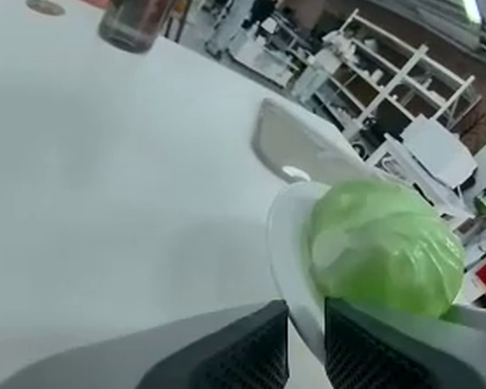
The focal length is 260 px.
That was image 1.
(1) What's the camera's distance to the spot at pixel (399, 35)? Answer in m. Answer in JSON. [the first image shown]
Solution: {"answer_m": 3.76}
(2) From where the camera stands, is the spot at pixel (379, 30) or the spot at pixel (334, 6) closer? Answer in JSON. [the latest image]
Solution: {"answer": "spot at pixel (379, 30)"}
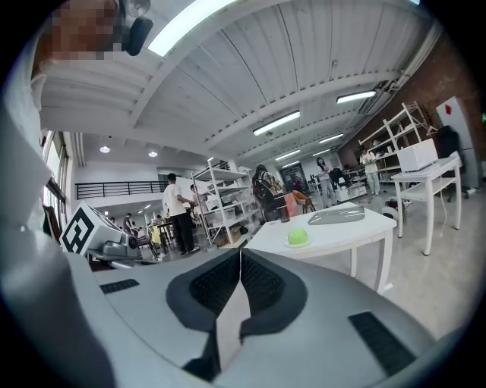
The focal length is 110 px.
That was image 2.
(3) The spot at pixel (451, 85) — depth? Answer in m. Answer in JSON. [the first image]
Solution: {"answer_m": 2.82}
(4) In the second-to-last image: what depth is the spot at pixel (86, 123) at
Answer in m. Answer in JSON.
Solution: {"answer_m": 0.22}
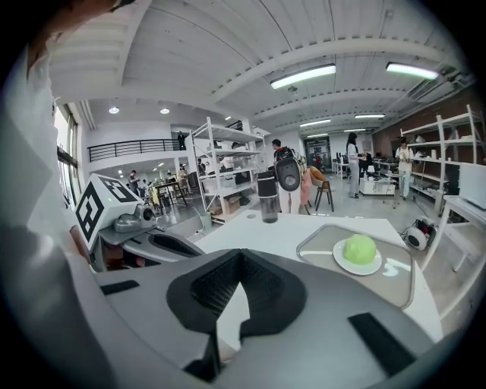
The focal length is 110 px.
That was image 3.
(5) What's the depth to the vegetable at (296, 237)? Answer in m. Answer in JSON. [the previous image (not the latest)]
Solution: {"answer_m": 0.50}
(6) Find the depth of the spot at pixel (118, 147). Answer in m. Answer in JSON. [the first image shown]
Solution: {"answer_m": 0.22}
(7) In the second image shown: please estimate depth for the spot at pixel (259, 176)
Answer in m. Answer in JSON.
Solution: {"answer_m": 1.86}
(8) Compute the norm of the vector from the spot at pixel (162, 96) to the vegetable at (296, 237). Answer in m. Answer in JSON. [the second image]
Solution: {"answer_m": 2.42}
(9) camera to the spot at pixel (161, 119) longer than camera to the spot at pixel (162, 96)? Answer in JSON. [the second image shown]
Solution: {"answer": true}
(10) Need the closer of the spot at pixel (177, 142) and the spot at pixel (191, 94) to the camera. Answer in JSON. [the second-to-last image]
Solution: {"answer": "spot at pixel (191, 94)"}
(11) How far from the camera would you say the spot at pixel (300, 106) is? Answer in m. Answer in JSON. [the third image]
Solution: {"answer_m": 2.80}
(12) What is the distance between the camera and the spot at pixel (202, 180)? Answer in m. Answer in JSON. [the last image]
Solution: {"answer_m": 2.24}
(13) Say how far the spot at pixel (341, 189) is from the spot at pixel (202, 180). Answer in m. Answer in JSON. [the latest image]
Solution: {"answer_m": 4.07}
